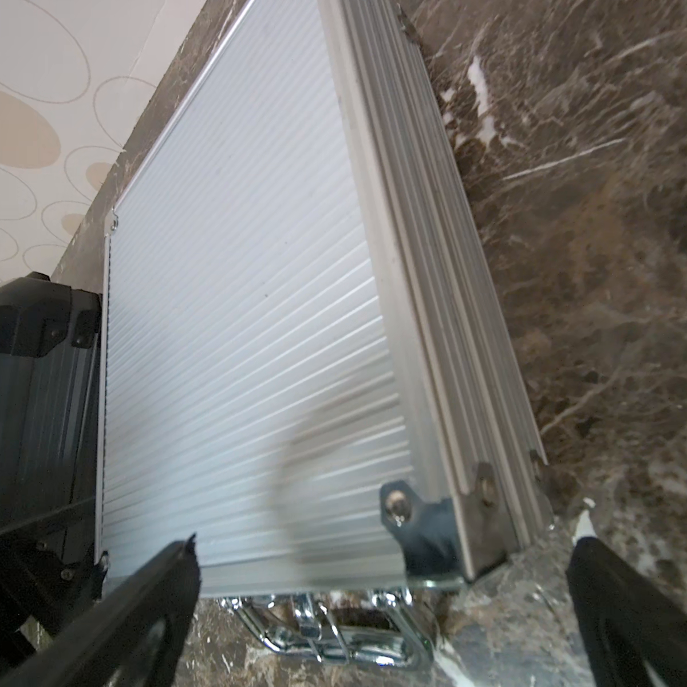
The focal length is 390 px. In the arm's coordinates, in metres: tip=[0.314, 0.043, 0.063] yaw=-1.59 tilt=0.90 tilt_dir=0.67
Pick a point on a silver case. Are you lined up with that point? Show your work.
Silver case: at (252, 327)
Where the gripper would land if lowered vertically: (393, 556)
Error right in the picture ≈ -0.061 m
Error up in the picture ≈ 0.063 m
Picture right, in the arm's axes = (cos(yaw), sin(yaw)) = (cos(-1.59), sin(-1.59)) = (-0.019, -1.000)
Picture up, in the arm's axes = (-sin(yaw), cos(yaw)) = (1.000, -0.019)
Move = error right × picture right + error up × picture up = -0.061 × (-0.019, -1.000) + 0.063 × (1.000, -0.019) = (0.064, 0.060) m
Goal = tip + move = (0.314, 0.043) + (0.064, 0.060) = (0.378, 0.103) m
Distance to move = √(0.064² + 0.060²) = 0.088 m
Lined up (within 0.02 m)? 0.088 ≥ 0.02, so no
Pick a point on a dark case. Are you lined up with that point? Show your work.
Dark case: at (14, 386)
Where the gripper would land if lowered vertically: (393, 556)
Error right in the picture ≈ -0.266 m
Error up in the picture ≈ 0.048 m
Picture right, in the arm's axes = (cos(yaw), sin(yaw)) = (cos(-1.59), sin(-1.59)) = (-0.019, -1.000)
Picture up, in the arm's axes = (-sin(yaw), cos(yaw)) = (1.000, -0.019)
Move = error right × picture right + error up × picture up = -0.266 × (-0.019, -1.000) + 0.048 × (1.000, -0.019) = (0.053, 0.265) m
Goal = tip + move = (0.314, 0.043) + (0.053, 0.265) = (0.367, 0.308) m
Distance to move = √(0.053² + 0.265²) = 0.270 m
Lined up (within 0.02 m)? 0.270 ≥ 0.02, so no
